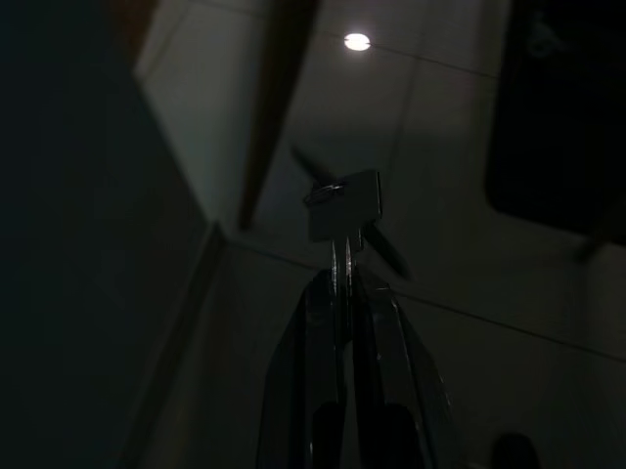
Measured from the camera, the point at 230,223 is 80.4 cm away.
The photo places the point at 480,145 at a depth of 90.1 cm.
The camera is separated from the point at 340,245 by 11.8 cm.
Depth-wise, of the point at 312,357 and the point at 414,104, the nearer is the point at 312,357.
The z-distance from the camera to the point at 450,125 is 91.7 cm.
